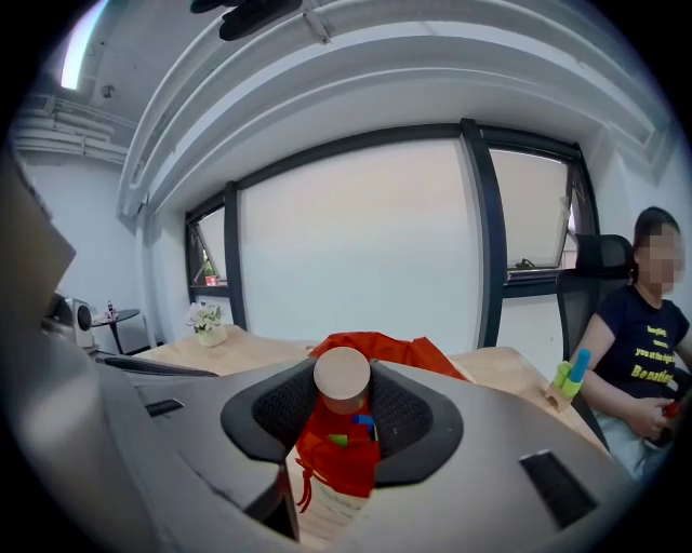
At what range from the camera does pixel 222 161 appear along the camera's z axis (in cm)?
76.1

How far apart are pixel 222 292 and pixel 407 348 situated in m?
1.503

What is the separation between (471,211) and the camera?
0.666 metres

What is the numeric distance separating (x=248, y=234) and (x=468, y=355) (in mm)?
1441

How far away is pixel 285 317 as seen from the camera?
3.439ft

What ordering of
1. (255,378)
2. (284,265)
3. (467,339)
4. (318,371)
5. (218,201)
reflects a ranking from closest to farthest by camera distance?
(255,378)
(318,371)
(467,339)
(284,265)
(218,201)

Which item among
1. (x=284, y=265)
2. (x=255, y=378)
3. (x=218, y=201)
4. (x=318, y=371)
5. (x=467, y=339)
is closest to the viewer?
(x=255, y=378)

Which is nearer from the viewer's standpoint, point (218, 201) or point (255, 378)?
point (255, 378)

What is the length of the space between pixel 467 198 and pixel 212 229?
205.0 cm

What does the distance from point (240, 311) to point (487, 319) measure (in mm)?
1568

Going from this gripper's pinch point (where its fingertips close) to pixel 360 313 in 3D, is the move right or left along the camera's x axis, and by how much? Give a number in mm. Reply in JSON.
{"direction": "right", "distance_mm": 86}

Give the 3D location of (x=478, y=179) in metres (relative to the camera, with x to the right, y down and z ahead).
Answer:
(0.629, -0.460, 0.582)

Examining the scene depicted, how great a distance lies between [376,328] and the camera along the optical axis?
2.841ft

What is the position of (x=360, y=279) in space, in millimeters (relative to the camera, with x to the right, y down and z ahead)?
(77, 17, 870)

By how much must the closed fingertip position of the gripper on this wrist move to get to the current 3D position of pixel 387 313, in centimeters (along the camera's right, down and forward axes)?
(22.7, 14.8, 73.5)

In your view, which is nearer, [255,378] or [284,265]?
[255,378]

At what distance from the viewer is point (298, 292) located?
0.997m

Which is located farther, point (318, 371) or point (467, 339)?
point (467, 339)

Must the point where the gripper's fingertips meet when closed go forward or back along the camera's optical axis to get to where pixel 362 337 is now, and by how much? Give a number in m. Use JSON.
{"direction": "forward", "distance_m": 0.100}

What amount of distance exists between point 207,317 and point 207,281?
1.452 metres

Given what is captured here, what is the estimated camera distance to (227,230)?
3.500 feet

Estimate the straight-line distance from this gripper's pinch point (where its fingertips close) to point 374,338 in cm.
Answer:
11.7

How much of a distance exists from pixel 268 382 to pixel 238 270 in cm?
133.3

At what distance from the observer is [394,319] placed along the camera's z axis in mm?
833

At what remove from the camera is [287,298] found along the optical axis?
1030 millimetres

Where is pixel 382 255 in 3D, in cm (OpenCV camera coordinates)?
(18.5, -10.7, 82.6)

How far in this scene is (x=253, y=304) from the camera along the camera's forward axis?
114.1cm
